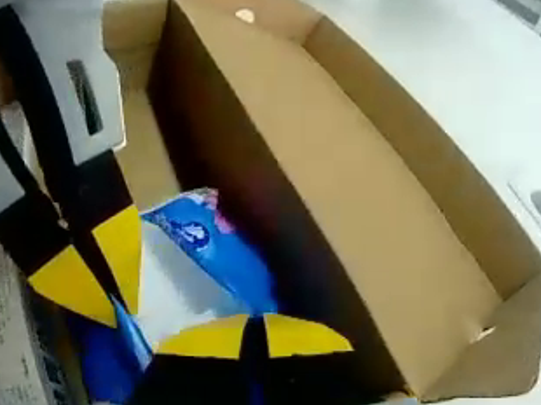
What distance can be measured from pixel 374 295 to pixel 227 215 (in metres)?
0.09

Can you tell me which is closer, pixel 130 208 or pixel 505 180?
pixel 130 208

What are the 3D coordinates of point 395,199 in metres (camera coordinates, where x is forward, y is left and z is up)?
(0.203, -0.072, 0.000)

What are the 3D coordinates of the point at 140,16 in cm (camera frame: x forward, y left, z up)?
(24.0, 9.8, 13.9)

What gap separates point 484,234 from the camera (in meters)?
0.22

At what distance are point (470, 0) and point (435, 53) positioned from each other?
1.436 feet

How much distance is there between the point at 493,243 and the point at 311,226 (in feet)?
0.51

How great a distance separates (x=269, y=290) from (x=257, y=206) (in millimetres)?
40

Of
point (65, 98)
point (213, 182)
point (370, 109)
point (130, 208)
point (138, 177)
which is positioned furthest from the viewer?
point (370, 109)

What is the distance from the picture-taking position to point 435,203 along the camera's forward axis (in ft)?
0.81

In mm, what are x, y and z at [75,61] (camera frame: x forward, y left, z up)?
(102, 64, 45)

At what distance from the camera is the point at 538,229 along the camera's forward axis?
0.28 m

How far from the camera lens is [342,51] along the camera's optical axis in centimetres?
30.7

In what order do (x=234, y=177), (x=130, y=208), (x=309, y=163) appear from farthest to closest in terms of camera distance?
(x=234, y=177)
(x=309, y=163)
(x=130, y=208)

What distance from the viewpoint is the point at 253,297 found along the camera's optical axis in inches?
5.97

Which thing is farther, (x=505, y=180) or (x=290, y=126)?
(x=505, y=180)

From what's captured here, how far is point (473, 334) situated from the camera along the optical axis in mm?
150

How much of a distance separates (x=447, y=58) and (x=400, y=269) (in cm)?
41.4

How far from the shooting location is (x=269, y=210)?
0.16 meters

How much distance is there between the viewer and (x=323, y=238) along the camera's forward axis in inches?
5.29

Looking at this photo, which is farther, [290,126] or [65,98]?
[290,126]

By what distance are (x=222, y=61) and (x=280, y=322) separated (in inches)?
5.78

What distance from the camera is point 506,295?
20.2 centimetres
